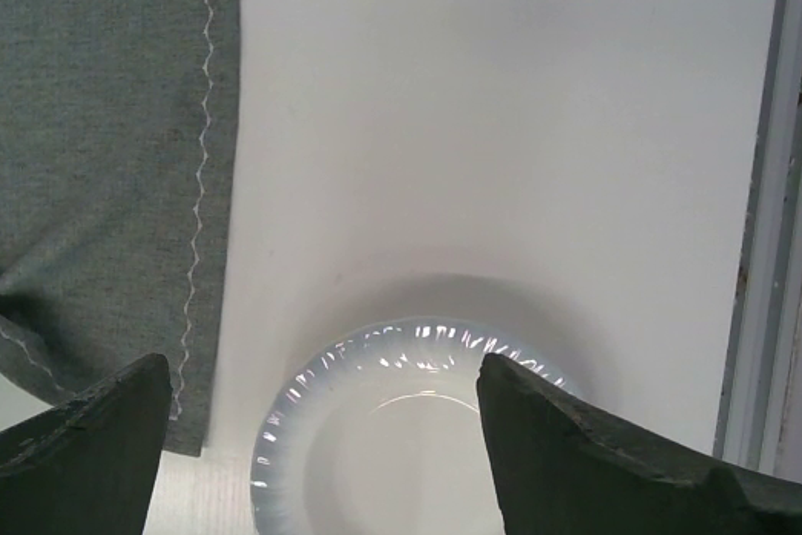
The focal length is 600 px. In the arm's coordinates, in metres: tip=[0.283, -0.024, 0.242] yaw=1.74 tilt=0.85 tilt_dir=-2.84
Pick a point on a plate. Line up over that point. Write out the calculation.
Plate: at (377, 518)
Where the gripper would land: (377, 302)
Offset right in the image: about 0.002 m
Offset up in the image: about -0.139 m
Image right, in the arm's axes = (cos(yaw), sin(yaw)) = (cos(1.74), sin(1.74)) = (-0.168, 0.986)
Image up, in the arm's axes = (-sin(yaw), cos(yaw)) = (-0.986, -0.168)
Move = offset right * image right + offset up * image up = 0.002 * (-0.168, 0.986) + (-0.139) * (-0.986, -0.168) = (0.137, 0.025) m
New position = tip + move = (0.283, -0.024) + (0.137, 0.025) = (0.420, 0.001) m
Length of the move = sqrt(0.137^2 + 0.025^2) = 0.139 m
Lined up before moving (within 0.02 m)? 0.139 >= 0.02, so no
